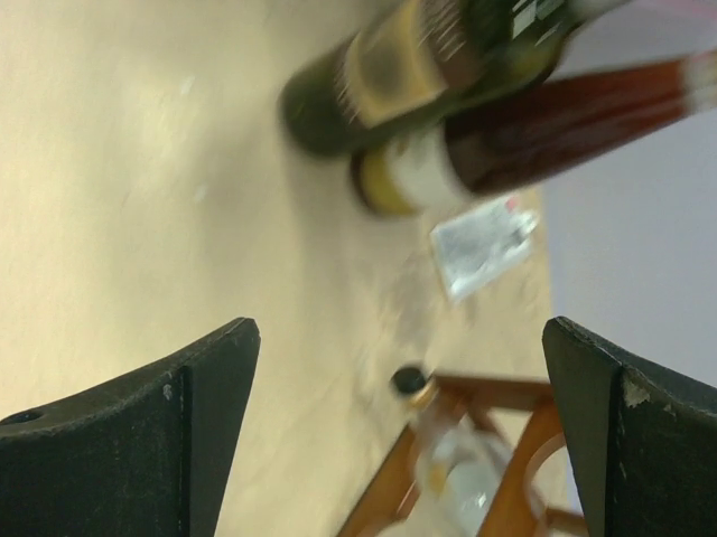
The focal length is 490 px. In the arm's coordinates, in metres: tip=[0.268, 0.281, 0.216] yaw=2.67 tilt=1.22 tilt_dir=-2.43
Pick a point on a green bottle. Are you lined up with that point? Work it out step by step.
Green bottle: at (447, 53)
Going straight down, the gripper lands at: (154, 338)
Gap right in the image ≈ 0.080 m
Gap up in the image ≈ 0.151 m
Image right, in the arm's axes = (cos(yaw), sin(yaw)) = (cos(2.67), sin(2.67)) = (-0.891, 0.454)
Image up, in the arm's axes = (-sin(yaw), cos(yaw)) = (-0.454, -0.891)
Move = gap right × image right + gap up × image up = 0.080 × (-0.891, 0.454) + 0.151 × (-0.454, -0.891) = (-0.140, -0.098) m
New position = tip + move = (0.268, 0.281) + (-0.140, -0.098) = (0.128, 0.183) m
Distance to move = √((-0.140)² + (-0.098)²) = 0.171 m
Lined up (within 0.02 m)? 0.171 ≥ 0.02, so no
